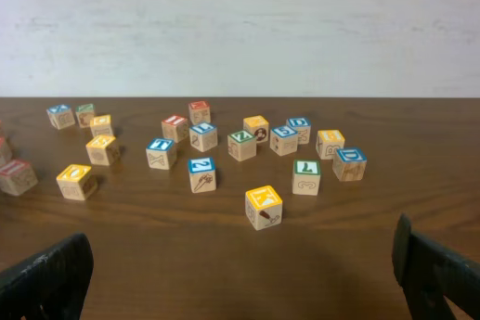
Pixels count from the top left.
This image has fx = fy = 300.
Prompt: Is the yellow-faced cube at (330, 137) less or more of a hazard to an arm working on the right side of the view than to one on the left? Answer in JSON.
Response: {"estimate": "more"}

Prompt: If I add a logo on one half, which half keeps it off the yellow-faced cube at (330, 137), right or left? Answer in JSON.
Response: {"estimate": "left"}

